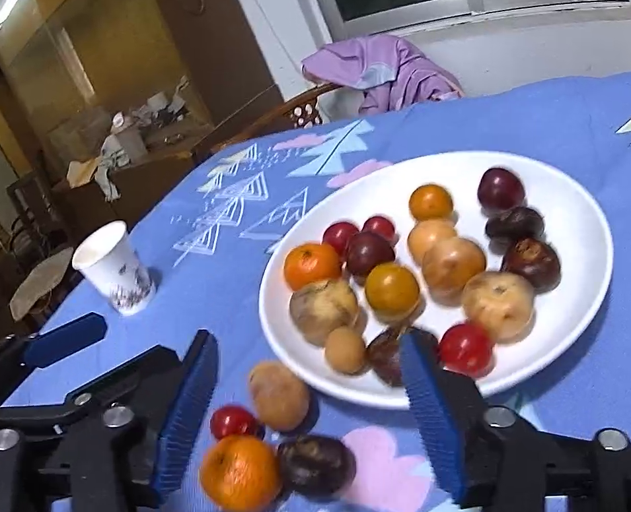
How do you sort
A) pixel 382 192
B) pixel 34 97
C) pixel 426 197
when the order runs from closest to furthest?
1. pixel 426 197
2. pixel 382 192
3. pixel 34 97

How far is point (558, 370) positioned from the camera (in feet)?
0.66

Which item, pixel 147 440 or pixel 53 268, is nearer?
pixel 147 440

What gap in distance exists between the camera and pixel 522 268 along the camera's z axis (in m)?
0.24

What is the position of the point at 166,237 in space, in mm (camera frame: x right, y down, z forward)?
(-208, -25, 543)

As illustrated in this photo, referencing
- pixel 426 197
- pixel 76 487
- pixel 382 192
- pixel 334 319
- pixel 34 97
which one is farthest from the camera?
pixel 34 97

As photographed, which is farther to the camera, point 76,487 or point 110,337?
point 110,337

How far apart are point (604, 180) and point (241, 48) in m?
1.35

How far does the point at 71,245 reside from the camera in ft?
5.61

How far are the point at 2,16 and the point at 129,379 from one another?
2109mm

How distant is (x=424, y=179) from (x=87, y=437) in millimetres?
356

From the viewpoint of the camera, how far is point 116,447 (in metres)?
0.07

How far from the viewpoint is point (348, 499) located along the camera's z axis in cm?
19.3

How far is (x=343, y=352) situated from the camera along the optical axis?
23.7 centimetres

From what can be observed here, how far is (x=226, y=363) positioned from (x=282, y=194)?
254 millimetres

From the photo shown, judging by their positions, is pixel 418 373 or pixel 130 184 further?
pixel 130 184

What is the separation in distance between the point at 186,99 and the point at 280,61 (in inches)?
15.84

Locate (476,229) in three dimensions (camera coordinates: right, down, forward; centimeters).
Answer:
(13.1, -2.0, 31.3)

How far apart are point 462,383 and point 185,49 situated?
1285mm

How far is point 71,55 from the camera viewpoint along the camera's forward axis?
4.216 feet

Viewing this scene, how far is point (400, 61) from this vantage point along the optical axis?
0.99 meters

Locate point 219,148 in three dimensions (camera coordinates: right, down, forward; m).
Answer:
(-0.268, -0.301, 1.091)

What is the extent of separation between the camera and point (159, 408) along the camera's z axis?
0.266 ft
